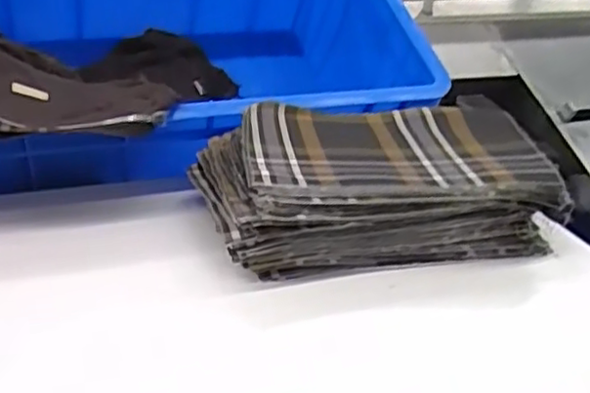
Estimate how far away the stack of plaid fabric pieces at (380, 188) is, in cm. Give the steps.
Edge pixels: (203, 197), (557, 165)
Actual size ≈ 31.5 cm
Size in pixels = sqrt((557 - 203)^2 + (197 - 165)^2) = 355 px
Focal length ≈ 650 px
Distance = focal length * actual size / size in pixels = 650 * 31.5 / 355 = 57.7 cm
